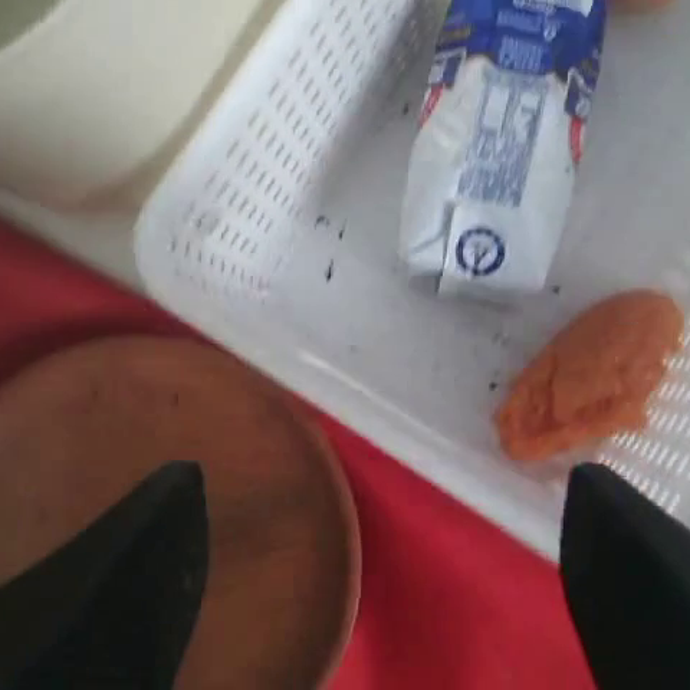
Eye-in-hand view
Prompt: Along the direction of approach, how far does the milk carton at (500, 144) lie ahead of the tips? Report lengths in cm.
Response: The milk carton at (500, 144) is 10.4 cm ahead.

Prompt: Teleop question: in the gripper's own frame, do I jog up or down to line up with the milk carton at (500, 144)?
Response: You'd move up.

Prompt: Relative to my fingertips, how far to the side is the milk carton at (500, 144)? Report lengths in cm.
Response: About 3.3 cm right, I think.

